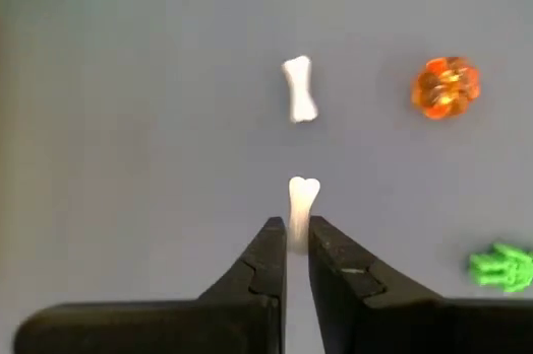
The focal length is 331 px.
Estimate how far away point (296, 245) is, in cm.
11.2
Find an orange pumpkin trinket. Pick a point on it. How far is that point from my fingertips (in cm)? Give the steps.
Where the fingertips would meet: at (292, 237), depth ~ 10.9 cm
Orange pumpkin trinket: at (446, 86), depth ~ 12.8 cm
Forward = object depth - fingertip depth = 12.8 - 10.9 = 1.9 cm
Right of the fingertips ~ 6.2 cm
Down from the fingertips ~ -5.6 cm
Straight-line distance = sqrt(forward**2 + right**2 + down**2) = sqrt(1.9**2 + 6.2**2 + (-5.6)**2) = 8.6 cm
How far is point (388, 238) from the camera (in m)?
0.149
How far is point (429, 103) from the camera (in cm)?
13.2
